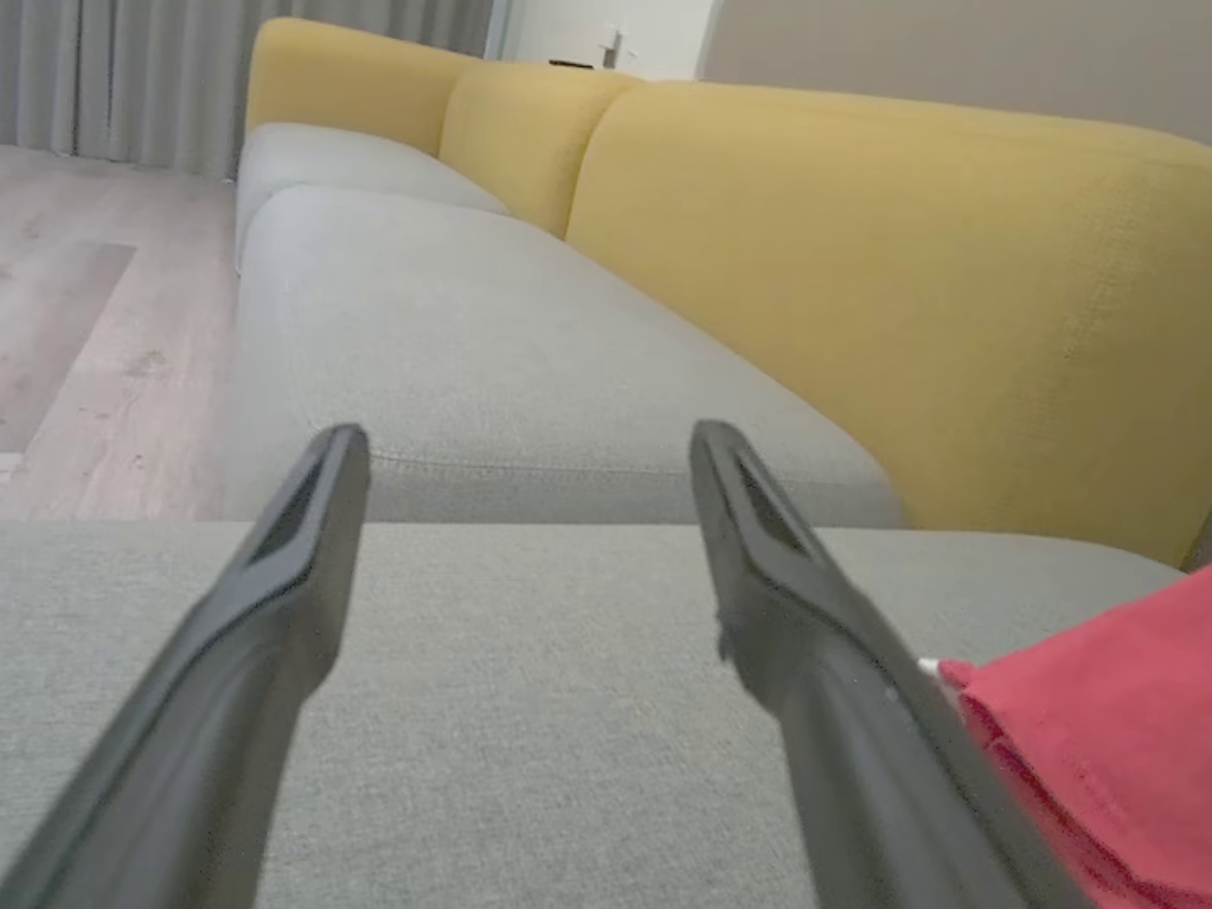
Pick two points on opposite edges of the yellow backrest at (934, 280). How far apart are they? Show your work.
Physical span ≈ 41.3 cm
Edge pixels: (903, 499), (960, 108)
Apparent span = √((960 − 903)² + (499 − 108)²) = 395 px
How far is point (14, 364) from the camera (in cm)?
133.9
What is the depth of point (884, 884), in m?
0.058
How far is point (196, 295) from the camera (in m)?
1.856
